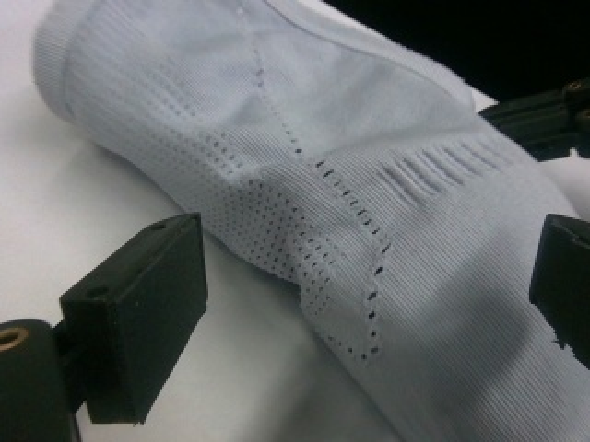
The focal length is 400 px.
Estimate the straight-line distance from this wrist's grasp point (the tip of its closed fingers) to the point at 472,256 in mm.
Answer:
33

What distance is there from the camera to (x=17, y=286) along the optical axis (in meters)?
0.15

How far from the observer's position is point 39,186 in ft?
0.58

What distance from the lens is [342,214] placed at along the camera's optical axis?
0.13m

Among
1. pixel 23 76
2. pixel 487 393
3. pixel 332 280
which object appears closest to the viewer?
pixel 487 393

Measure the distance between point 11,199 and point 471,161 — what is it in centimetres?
17.8

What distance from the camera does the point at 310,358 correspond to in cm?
15.7

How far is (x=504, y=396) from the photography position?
0.10m

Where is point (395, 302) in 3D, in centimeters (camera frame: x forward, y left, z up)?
(11.9, -3.1, -2.5)

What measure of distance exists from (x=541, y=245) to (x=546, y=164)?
23.4 cm

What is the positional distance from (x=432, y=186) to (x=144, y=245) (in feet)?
0.29

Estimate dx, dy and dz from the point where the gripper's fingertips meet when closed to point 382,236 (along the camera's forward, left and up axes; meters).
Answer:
(0.014, -0.007, 0.002)

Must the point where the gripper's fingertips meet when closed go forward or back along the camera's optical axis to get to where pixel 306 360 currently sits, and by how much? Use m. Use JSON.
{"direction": "forward", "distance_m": 0.045}

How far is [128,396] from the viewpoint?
2.67 inches

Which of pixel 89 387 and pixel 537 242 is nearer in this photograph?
pixel 89 387

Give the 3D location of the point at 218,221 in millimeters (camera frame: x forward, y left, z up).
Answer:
(149, 27, 0)

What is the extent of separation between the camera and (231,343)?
154mm

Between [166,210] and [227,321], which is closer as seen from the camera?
[227,321]

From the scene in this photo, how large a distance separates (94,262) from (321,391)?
101 millimetres

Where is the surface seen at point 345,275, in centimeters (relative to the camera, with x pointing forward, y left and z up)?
(12.6, -1.6, -1.7)

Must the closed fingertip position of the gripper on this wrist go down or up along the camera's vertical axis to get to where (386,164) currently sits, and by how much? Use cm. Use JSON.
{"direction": "up", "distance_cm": 2.5}

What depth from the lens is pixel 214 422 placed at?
13.6cm

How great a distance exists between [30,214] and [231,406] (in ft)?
0.36

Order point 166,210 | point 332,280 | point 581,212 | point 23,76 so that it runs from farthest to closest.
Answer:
1. point 581,212
2. point 23,76
3. point 166,210
4. point 332,280

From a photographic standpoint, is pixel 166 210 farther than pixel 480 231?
Yes

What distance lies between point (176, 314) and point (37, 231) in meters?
0.11

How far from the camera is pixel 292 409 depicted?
5.66 inches
